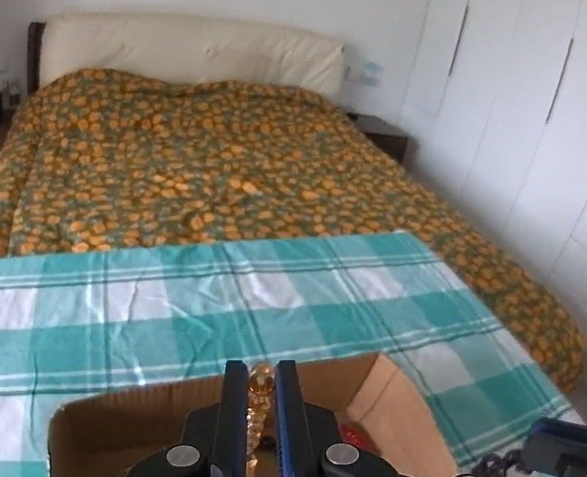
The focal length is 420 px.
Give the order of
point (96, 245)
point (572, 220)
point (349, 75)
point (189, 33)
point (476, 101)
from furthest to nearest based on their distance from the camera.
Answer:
1. point (349, 75)
2. point (476, 101)
3. point (189, 33)
4. point (572, 220)
5. point (96, 245)

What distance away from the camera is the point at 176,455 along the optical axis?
73 millimetres

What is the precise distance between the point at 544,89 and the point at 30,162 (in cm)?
238.0

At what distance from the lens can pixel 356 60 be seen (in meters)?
2.50

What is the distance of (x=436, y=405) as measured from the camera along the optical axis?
44.0 centimetres

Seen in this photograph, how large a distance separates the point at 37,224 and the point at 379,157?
4.977 feet

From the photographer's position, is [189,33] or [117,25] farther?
[189,33]

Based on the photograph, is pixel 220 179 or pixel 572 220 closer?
pixel 220 179

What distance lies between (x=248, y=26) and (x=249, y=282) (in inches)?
74.81

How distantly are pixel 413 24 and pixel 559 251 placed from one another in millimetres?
1730

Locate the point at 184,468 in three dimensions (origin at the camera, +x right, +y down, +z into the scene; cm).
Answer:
(-2.0, 4.4, 7.0)

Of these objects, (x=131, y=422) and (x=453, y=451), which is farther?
(x=453, y=451)

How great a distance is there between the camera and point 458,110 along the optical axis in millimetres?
2364

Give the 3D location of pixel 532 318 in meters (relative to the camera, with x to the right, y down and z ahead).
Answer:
(0.743, 0.232, 1.122)

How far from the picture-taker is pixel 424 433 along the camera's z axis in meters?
0.32

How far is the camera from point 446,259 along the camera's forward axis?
1.29 m

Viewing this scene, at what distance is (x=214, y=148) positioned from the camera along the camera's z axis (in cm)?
168.4

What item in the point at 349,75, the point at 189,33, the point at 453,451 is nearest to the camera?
the point at 453,451

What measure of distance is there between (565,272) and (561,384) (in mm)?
985

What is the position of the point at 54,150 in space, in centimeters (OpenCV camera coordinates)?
(-93.1, -36.3, 143.0)

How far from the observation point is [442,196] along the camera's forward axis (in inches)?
100.38

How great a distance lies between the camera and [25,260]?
501 mm

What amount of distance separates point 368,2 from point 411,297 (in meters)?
2.33
